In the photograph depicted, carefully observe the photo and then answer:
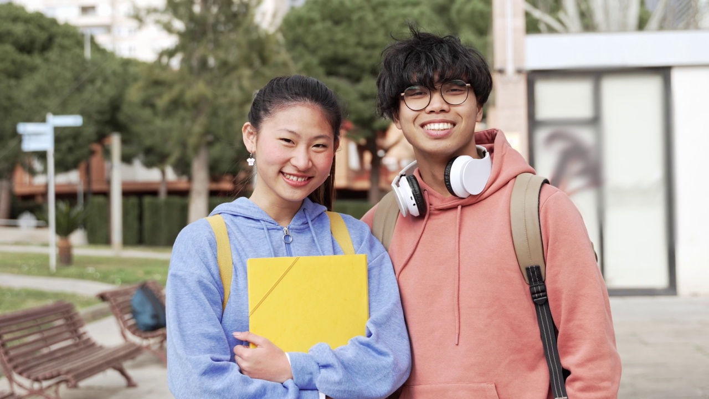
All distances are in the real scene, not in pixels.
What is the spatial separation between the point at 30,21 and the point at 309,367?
39928 mm

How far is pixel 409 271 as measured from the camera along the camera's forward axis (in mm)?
2178

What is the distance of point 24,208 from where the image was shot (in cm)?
3666

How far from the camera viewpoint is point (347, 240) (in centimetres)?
216

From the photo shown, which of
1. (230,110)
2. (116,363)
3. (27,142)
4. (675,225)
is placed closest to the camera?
(116,363)

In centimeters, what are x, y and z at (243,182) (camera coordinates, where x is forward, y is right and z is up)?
(256, -38, 6)

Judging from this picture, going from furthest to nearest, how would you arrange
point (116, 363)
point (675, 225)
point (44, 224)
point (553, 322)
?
point (44, 224)
point (675, 225)
point (116, 363)
point (553, 322)

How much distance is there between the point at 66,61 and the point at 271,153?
3444 cm

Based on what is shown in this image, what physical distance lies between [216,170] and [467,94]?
108 feet

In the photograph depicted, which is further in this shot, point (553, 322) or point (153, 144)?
point (153, 144)

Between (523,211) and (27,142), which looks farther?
(27,142)

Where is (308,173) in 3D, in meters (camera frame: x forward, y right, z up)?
(2.07, -0.13, 0.07)

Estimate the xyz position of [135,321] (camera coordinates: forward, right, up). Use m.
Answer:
(7.57, -2.22, -1.24)

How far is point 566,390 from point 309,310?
2.34 ft

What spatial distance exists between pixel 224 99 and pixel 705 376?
17.7 meters

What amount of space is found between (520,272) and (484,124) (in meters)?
26.1

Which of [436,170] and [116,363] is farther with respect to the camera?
[116,363]

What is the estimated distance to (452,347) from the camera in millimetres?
2055

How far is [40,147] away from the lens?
14609 millimetres

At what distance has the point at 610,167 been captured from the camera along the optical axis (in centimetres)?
1100

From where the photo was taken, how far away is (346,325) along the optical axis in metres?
2.00

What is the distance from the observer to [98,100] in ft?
107

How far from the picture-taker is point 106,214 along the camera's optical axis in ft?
93.5
